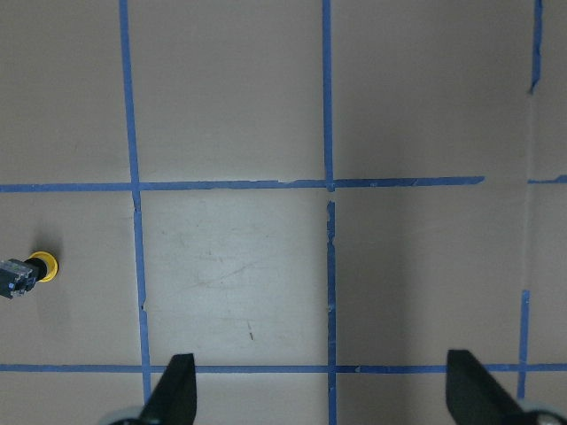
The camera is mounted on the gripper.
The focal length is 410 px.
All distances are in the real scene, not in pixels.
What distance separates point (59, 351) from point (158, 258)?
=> about 0.185 m
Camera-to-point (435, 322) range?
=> about 0.517 m
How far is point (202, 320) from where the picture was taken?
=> about 0.527 m
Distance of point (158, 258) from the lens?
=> about 0.520 m
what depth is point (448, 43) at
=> about 0.479 m
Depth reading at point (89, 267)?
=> about 0.525 m
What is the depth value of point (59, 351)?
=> about 0.539 m
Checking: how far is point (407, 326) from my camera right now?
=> about 0.519 m
